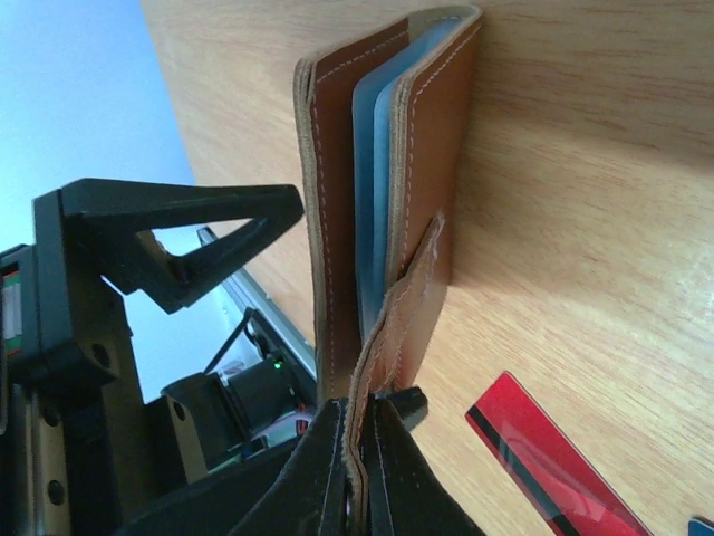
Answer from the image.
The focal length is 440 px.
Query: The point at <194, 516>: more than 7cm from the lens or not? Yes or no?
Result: Yes.
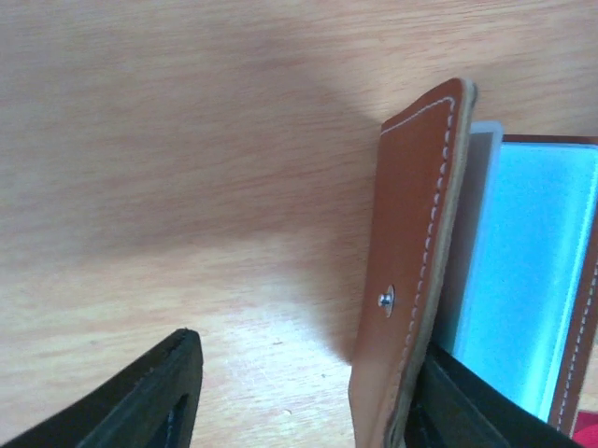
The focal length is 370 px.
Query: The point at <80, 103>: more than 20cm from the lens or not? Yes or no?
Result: No.
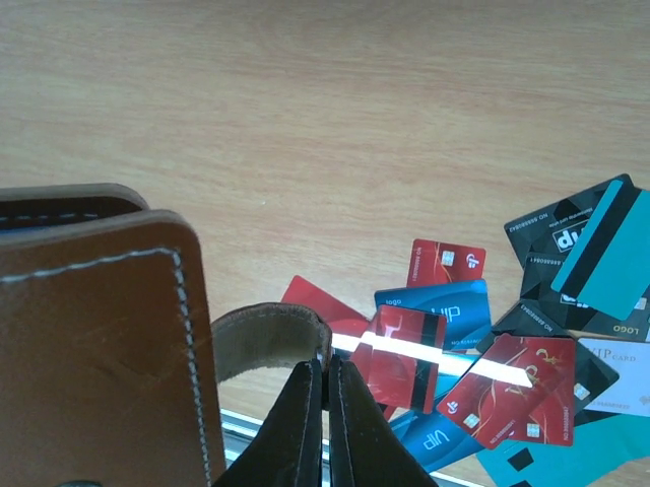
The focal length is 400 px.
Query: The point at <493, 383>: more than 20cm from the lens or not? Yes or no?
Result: Yes.
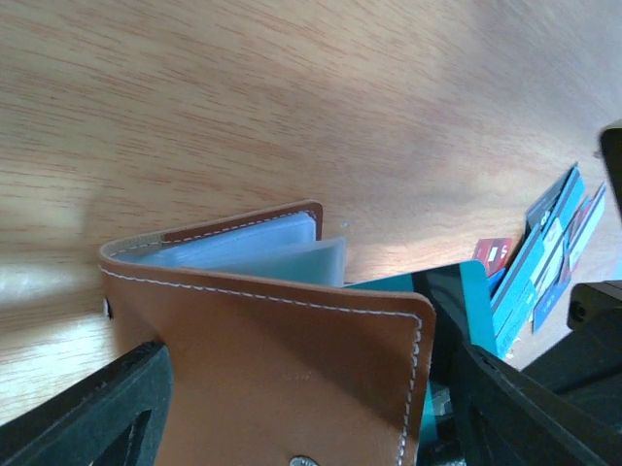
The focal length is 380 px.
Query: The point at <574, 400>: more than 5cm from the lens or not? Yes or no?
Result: Yes.
